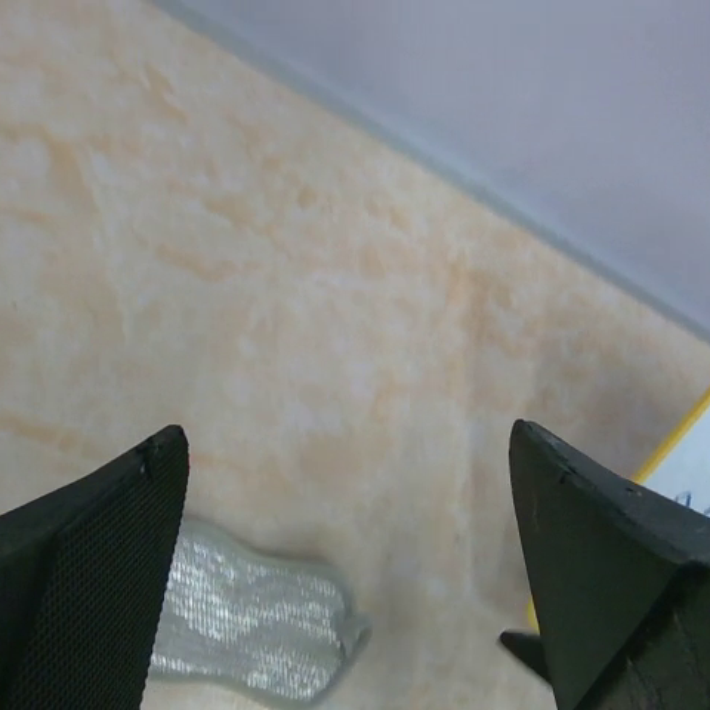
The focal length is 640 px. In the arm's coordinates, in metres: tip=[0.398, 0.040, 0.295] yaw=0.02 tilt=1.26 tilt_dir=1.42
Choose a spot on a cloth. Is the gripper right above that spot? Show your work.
Cloth: pixel (252, 629)
Spot straight below the gripper: (120, 527)
Offset right in the image ≈ 0.087 m
Offset up in the image ≈ -0.058 m
Image right, in the arm's axes = (cos(yaw), sin(yaw)) = (cos(0.02), sin(0.02)) = (1.000, 0.020)
Image up, in the arm's axes = (-sin(yaw), cos(yaw)) = (-0.020, 1.000)
Move = offset right * image right + offset up * image up = 0.087 * (1.000, 0.020) + (-0.058) * (-0.020, 1.000) = (0.088, -0.056) m
New position = tip + move = (0.398, 0.040) + (0.088, -0.056) = (0.486, -0.016) m
Distance to move = sqrt(0.088^2 + (-0.056)^2) = 0.104 m
Lined up (within 0.02 m)? 0.104 >= 0.02, so no
